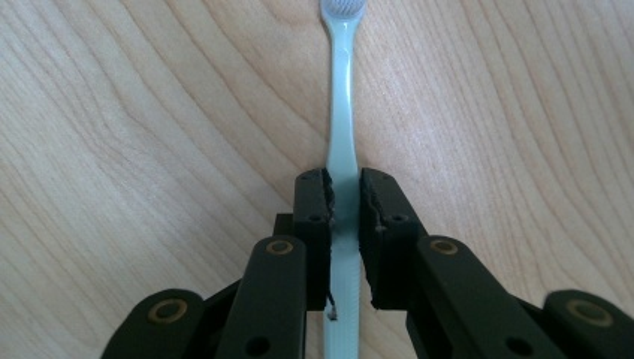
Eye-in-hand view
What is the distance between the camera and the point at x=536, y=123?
From where the picture was taken, the point at x=536, y=123 is about 10.5 cm away.
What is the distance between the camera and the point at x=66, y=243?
From where the picture was taken, the point at x=66, y=243 is about 10.9 cm away.
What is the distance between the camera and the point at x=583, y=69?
From where the picture was taken, the point at x=583, y=69 is about 10.1 cm away.
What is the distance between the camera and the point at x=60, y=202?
From where the picture was taken, the point at x=60, y=202 is about 10.6 cm away.
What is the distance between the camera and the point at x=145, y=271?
From where the picture was taken, the point at x=145, y=271 is about 11.3 cm away.
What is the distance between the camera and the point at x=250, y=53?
From where the picture was taken, the point at x=250, y=53 is about 9.6 cm away.
